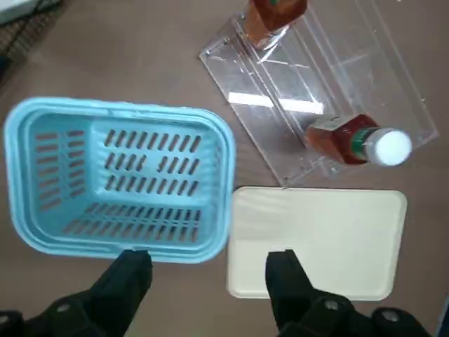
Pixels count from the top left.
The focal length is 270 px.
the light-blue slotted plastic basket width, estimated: 32 centimetres
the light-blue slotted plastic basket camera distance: 57 centimetres
